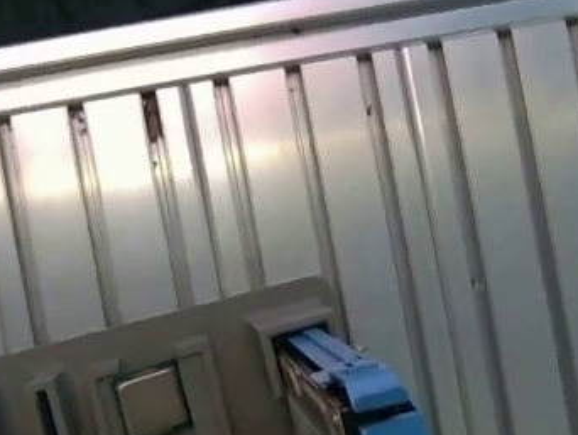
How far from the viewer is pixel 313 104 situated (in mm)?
372

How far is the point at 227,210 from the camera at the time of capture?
361 millimetres

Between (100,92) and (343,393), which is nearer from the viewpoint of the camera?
(343,393)

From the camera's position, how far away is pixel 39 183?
345mm

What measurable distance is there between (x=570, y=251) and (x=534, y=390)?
0.258ft

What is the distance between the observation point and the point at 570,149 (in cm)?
39.5

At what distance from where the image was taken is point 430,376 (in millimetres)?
377

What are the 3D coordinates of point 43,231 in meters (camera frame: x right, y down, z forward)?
(-0.131, 0.007, 0.344)

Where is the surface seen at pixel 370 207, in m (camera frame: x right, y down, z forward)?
(0.043, -0.005, 0.374)

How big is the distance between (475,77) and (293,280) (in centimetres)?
15.1

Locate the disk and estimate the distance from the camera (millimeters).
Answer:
(342, 401), 214 millimeters

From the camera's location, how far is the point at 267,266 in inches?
14.26

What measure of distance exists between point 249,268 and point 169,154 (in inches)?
2.94

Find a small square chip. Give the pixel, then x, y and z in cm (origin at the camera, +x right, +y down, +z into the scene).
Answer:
[149, 401], at (-7.1, 9.4, 33.3)

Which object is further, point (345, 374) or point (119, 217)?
point (119, 217)

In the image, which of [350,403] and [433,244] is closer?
[350,403]

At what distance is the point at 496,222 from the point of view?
0.386 meters

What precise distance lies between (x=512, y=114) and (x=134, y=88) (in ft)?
0.687

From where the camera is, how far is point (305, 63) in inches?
14.67

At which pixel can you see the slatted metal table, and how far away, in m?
(467, 190), 0.387 m
